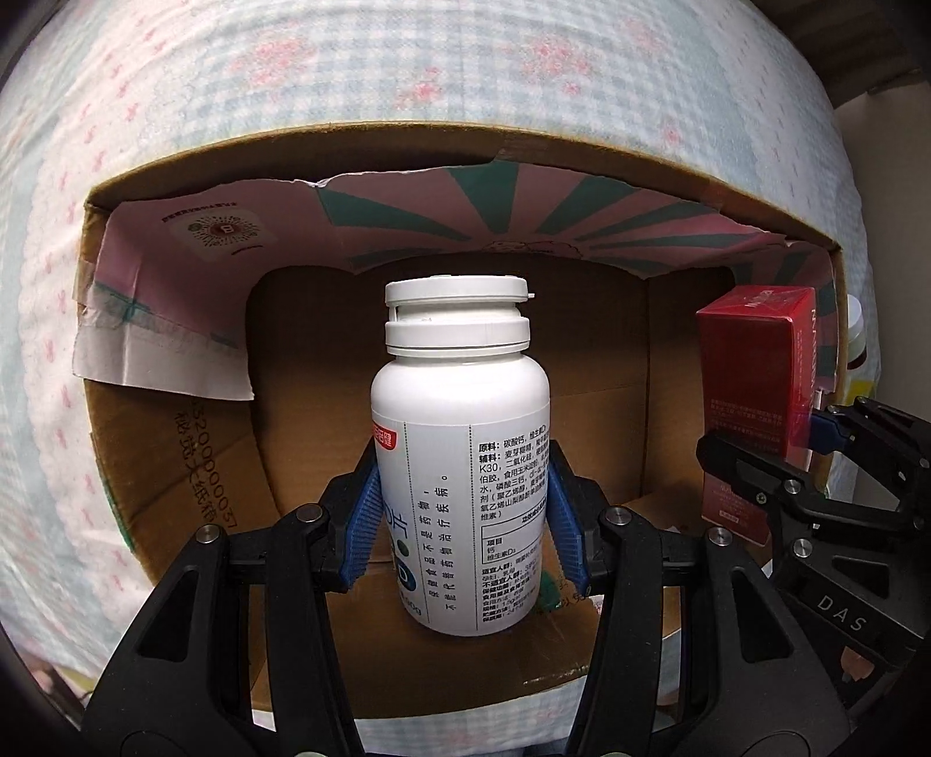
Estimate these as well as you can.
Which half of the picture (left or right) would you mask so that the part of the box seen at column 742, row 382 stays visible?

left

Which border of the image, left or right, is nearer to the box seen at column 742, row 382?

right

